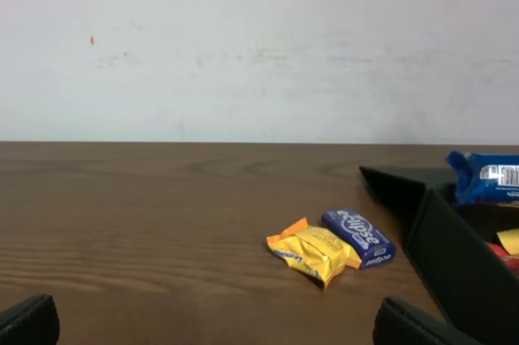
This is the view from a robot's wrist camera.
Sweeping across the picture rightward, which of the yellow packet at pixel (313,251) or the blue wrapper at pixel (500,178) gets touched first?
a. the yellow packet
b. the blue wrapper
a
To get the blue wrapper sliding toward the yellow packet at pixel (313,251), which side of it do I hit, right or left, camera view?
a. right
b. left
a
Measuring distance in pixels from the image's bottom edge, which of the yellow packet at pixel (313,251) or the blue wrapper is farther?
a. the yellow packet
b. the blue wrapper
b
